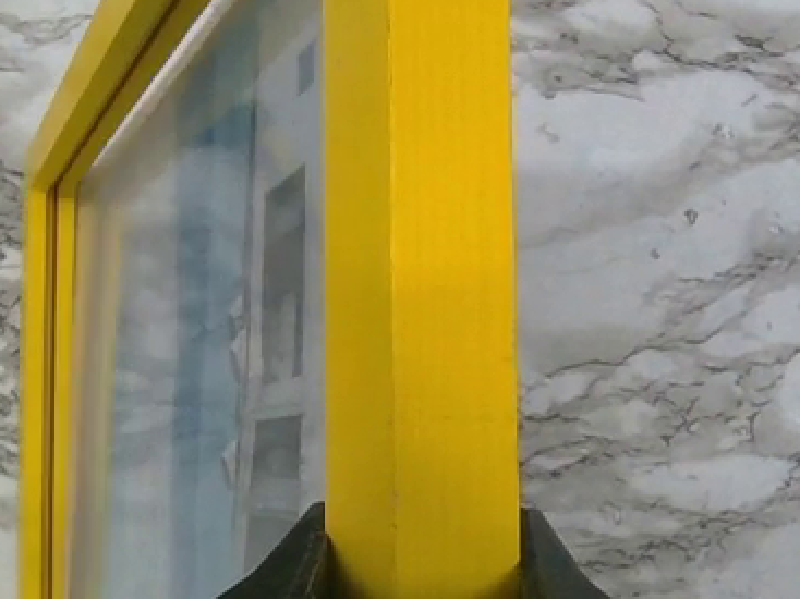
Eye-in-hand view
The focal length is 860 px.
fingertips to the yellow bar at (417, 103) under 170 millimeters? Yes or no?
yes
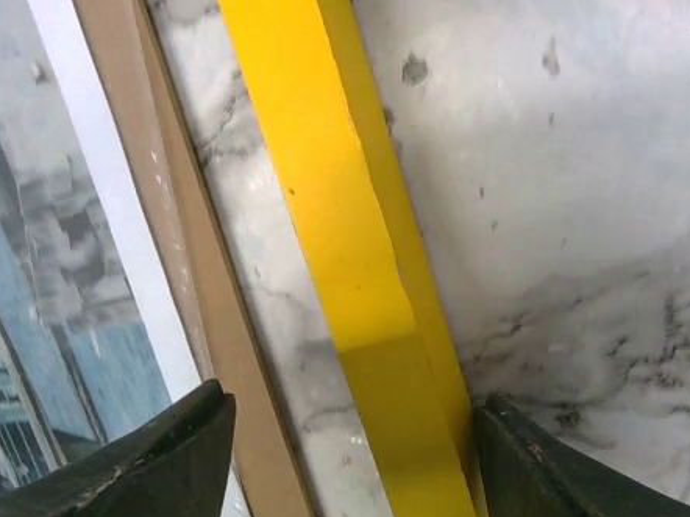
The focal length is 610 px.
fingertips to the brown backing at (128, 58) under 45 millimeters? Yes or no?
no
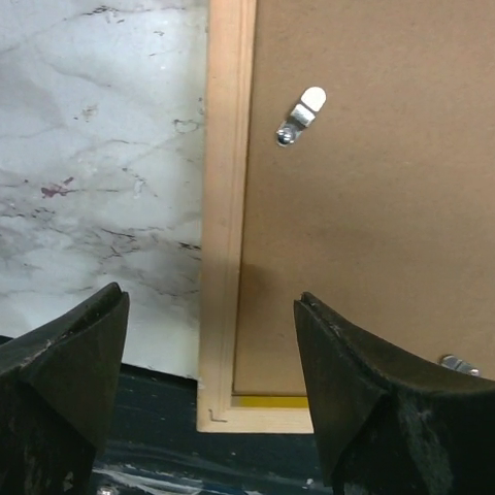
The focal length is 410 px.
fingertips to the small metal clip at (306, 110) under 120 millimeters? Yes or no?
yes
